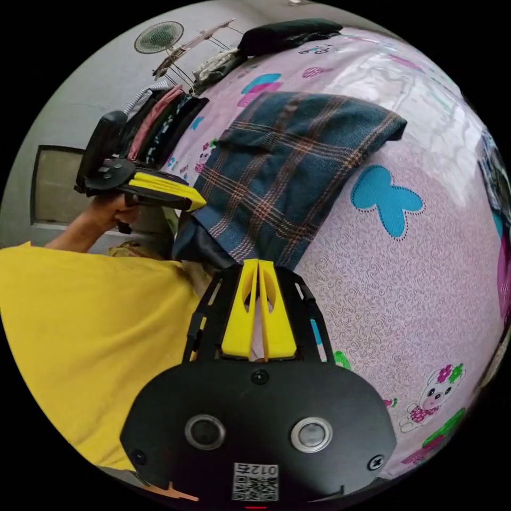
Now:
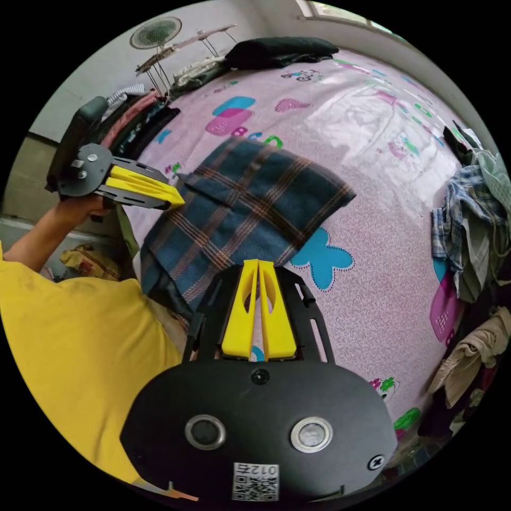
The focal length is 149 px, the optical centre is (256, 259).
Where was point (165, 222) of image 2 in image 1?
[201, 183]
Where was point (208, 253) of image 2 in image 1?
[249, 204]
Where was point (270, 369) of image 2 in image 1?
on the gripper
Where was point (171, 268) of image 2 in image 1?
[205, 226]
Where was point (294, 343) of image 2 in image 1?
on the gripper
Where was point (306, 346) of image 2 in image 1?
on the gripper
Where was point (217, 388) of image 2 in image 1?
on the gripper
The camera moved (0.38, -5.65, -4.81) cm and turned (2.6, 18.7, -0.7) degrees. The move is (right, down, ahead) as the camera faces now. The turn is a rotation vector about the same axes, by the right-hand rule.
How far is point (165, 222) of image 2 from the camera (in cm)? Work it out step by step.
Same point in image 1: (201, 183)
Lens distortion: too large to triangulate
Depth ~ 24.5 cm
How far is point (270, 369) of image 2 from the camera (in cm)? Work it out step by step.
Same point in image 1: it moves with the camera, so can't triangulate
Depth ~ 4.6 cm
